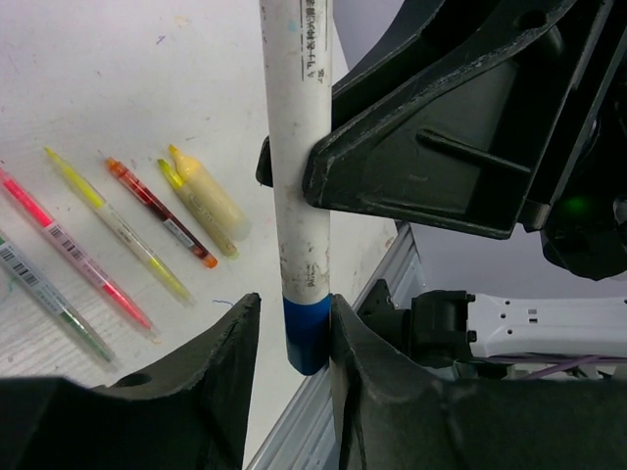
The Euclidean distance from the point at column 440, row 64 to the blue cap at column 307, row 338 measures 9 cm.
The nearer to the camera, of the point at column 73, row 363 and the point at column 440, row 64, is the point at column 440, row 64.
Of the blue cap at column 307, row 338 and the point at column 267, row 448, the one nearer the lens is the blue cap at column 307, row 338.
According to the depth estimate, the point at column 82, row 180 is 24 cm from the camera.
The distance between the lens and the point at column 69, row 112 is 24 cm.
